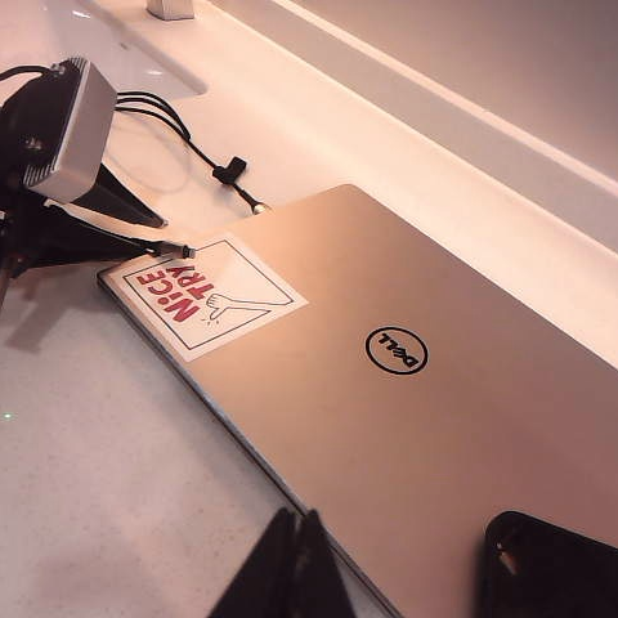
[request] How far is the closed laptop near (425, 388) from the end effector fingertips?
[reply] 25.7cm
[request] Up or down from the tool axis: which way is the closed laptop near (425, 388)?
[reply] down
